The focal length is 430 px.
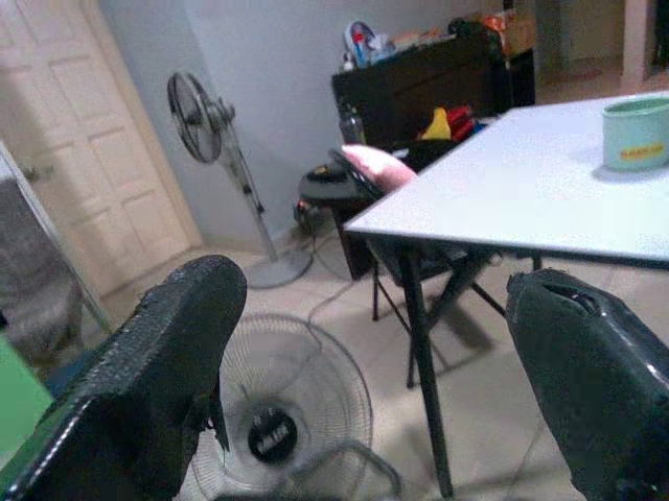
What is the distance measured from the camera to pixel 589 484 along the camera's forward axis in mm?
72

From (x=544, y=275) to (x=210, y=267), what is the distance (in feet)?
0.22

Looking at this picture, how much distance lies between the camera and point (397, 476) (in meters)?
0.95

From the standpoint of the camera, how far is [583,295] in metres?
0.08

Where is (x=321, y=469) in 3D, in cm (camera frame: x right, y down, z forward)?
(-3.3, 43.3, 85.1)

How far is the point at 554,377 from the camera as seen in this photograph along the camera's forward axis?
0.08m

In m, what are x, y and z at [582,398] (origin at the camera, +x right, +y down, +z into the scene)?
(0.041, 0.024, 0.072)

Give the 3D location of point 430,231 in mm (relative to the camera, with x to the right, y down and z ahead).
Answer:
(125, -29, 579)

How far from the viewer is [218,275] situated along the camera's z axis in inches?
3.45

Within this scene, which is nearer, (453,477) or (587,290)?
(587,290)

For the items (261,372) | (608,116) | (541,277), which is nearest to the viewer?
(541,277)

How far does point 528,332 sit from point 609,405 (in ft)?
0.08

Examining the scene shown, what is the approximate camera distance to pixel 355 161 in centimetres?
113.3

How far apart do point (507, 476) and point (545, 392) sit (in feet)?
3.15

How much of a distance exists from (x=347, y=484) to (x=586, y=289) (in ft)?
3.05

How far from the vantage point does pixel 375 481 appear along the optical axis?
37.64 inches

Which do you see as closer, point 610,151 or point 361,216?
point 610,151

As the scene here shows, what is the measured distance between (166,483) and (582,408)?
0.07 m

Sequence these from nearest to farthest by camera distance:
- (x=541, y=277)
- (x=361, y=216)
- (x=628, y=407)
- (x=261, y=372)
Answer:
1. (x=628, y=407)
2. (x=541, y=277)
3. (x=361, y=216)
4. (x=261, y=372)

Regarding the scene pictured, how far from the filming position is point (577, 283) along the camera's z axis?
0.264 feet

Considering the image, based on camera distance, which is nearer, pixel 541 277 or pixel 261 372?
pixel 541 277

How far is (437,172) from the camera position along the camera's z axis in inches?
31.15

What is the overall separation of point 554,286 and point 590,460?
31mm
